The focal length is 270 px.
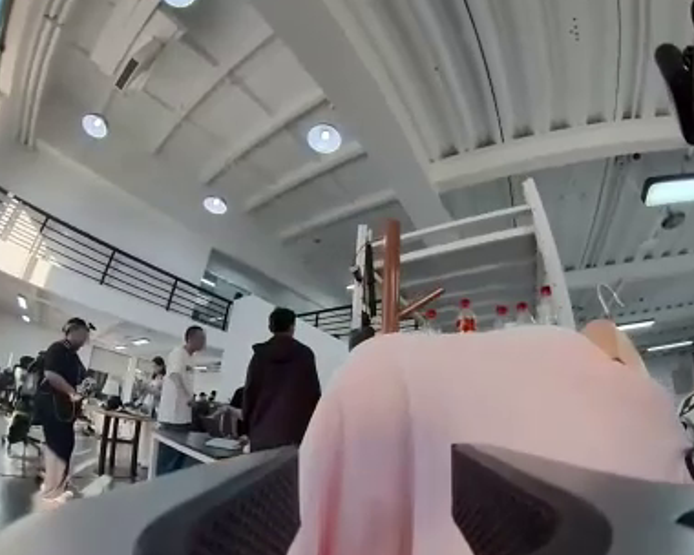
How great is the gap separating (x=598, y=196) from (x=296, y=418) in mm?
2757

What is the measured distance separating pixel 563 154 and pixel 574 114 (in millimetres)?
288

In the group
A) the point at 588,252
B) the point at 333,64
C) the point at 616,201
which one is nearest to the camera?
the point at 333,64

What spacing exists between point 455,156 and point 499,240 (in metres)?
1.16

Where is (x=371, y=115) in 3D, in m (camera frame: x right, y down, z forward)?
(0.104, -0.791, 1.275)

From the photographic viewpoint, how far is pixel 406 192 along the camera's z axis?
66.88 inches

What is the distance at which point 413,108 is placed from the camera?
1476 millimetres

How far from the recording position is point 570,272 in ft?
8.60

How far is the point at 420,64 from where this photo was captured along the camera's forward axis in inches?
49.13

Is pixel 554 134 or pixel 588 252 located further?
pixel 588 252

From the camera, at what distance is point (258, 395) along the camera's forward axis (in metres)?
1.61

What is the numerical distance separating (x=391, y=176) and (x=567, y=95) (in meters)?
1.14

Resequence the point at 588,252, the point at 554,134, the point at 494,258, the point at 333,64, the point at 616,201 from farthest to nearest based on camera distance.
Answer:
the point at 588,252, the point at 616,201, the point at 554,134, the point at 333,64, the point at 494,258

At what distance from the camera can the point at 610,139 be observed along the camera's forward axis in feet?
3.74

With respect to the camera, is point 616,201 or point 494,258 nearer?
point 494,258

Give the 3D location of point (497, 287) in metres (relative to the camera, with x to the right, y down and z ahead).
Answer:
(0.611, 0.028, 1.027)

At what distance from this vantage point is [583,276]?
253.3 cm

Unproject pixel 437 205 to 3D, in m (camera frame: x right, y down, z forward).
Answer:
(0.588, -0.491, 1.767)

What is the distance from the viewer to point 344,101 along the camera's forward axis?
1224 millimetres

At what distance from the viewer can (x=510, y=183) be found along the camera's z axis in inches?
70.27

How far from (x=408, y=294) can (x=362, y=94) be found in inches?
37.12

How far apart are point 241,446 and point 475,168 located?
2.37 m
